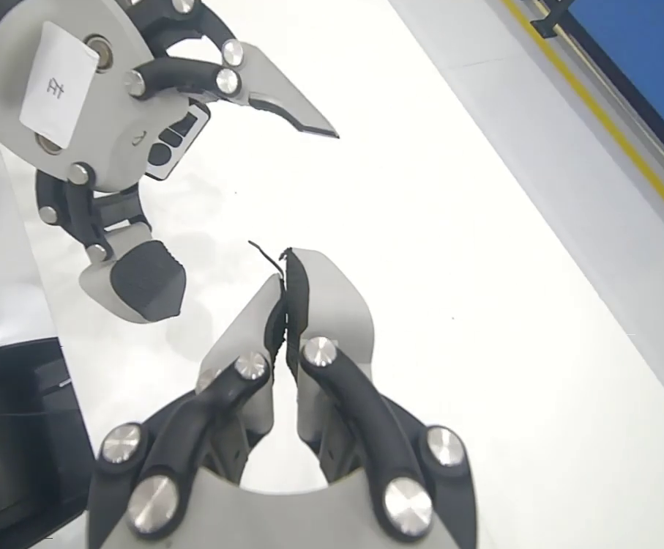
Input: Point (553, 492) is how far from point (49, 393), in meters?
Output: 0.752 m
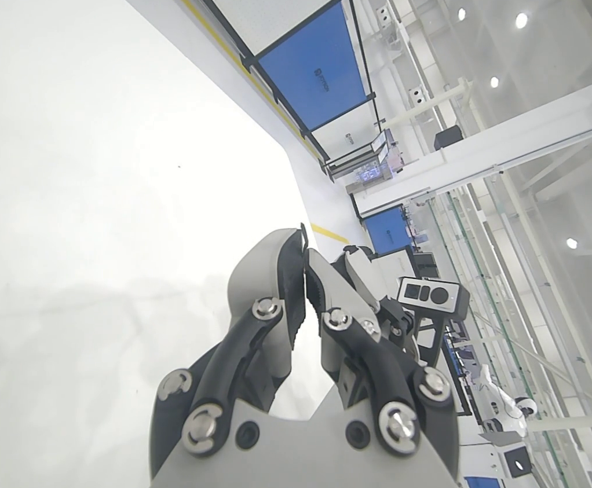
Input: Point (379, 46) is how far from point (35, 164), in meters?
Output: 6.034 m
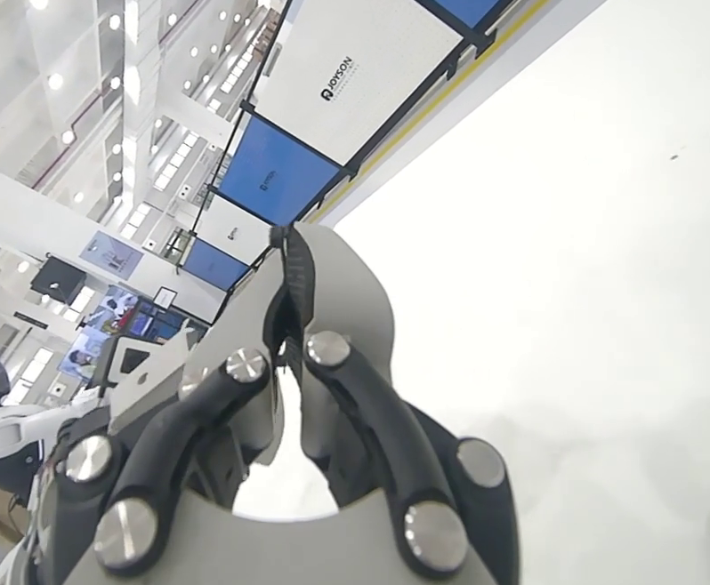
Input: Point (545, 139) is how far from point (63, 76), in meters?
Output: 7.326 m
